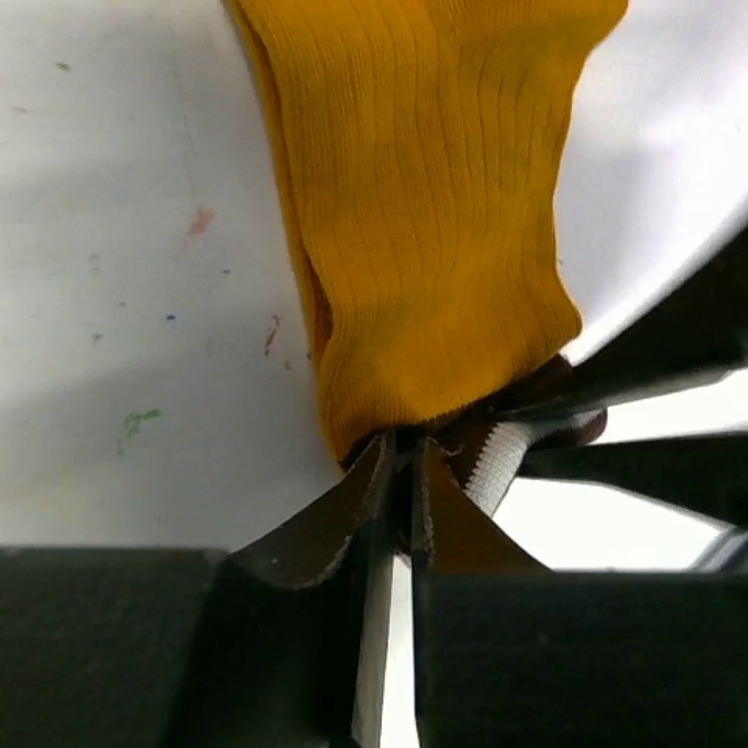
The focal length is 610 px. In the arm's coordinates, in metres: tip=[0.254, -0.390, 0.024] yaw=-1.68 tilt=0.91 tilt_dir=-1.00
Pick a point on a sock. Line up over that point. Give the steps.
Sock: at (419, 112)
Spot straight below the gripper: (375, 434)
Error right in the picture ≈ 0.011 m
Error up in the picture ≈ 0.077 m
Picture right, in the arm's axes = (cos(yaw), sin(yaw)) = (cos(-1.68), sin(-1.68)) = (-0.109, -0.994)
Picture up, in the arm's axes = (-sin(yaw), cos(yaw)) = (0.994, -0.109)
Move = error right × picture right + error up × picture up = 0.011 × (-0.109, -0.994) + 0.077 × (0.994, -0.109) = (0.075, -0.019) m
New position = tip + move = (0.254, -0.390) + (0.075, -0.019) = (0.329, -0.409) m
Length of the move = √(0.075² + (-0.019)²) = 0.077 m
Lined up before moving (within 0.02 m)? 0.077 ≥ 0.02, so no
